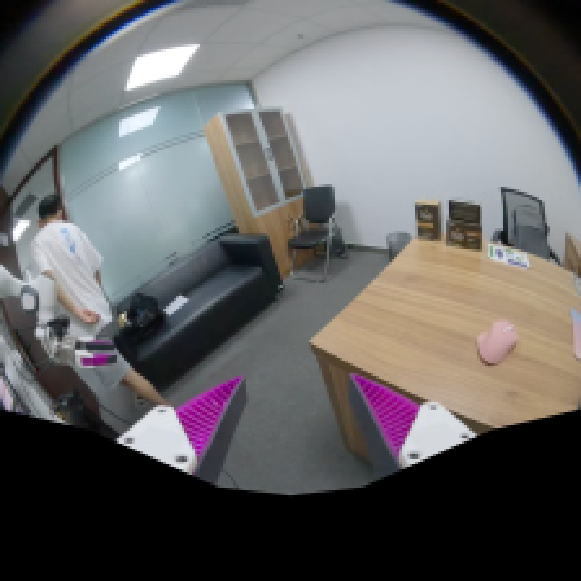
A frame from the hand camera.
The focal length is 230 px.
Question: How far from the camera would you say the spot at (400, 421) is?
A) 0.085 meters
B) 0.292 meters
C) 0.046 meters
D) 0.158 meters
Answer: A) 0.085 meters

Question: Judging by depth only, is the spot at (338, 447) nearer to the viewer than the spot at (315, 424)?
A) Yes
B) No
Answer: A) Yes

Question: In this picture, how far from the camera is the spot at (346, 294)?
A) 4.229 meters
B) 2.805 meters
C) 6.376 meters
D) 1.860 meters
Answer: D) 1.860 meters

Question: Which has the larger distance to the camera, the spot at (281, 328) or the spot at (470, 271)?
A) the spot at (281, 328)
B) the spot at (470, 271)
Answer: A) the spot at (281, 328)

